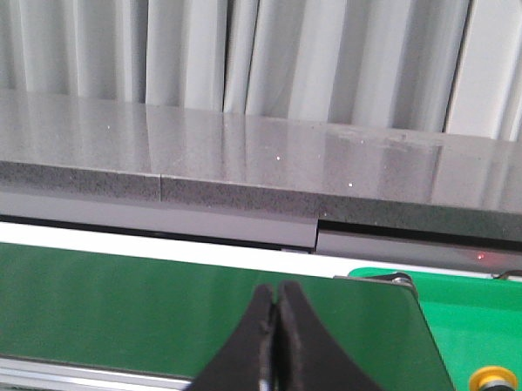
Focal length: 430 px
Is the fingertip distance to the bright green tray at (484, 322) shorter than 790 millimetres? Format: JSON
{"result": true}
